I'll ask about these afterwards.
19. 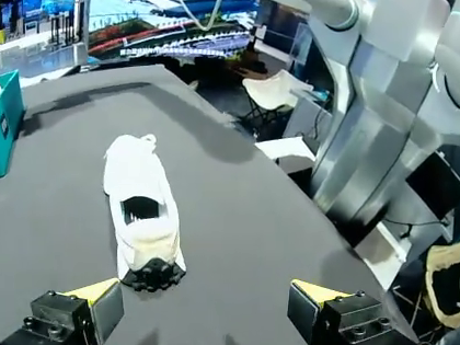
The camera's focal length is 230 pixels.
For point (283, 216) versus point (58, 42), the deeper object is point (58, 42).
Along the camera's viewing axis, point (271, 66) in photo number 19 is 414 centimeters out.
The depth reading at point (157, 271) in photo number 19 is 22 centimeters.
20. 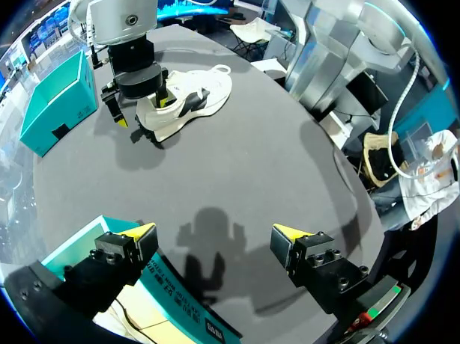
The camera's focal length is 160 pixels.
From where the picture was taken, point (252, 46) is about 183 centimeters away.
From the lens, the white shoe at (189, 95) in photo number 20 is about 32 centimeters away.
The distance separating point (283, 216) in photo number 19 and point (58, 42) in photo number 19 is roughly 598 centimeters.
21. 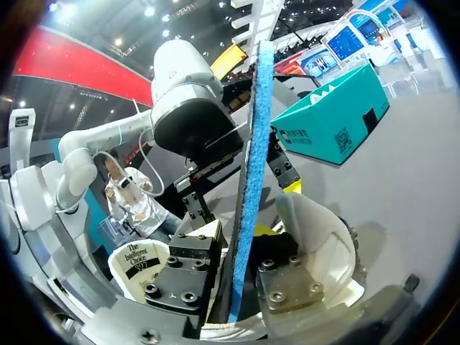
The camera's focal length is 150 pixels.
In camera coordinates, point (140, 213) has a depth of 112 centimeters.
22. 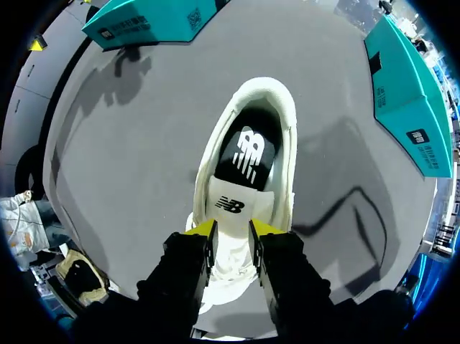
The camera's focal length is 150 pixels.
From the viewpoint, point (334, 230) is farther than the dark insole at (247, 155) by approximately 3 centimeters.
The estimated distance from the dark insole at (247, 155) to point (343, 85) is 24 centimeters.
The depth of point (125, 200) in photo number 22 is 22 centimeters.
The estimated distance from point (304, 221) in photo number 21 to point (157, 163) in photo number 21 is 294 centimeters.
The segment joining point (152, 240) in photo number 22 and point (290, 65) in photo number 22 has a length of 39 centimeters.
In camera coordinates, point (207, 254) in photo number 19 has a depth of 33 centimeters.
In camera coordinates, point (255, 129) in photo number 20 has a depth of 42 centimeters.
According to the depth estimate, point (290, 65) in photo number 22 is 21 centimeters from the camera.
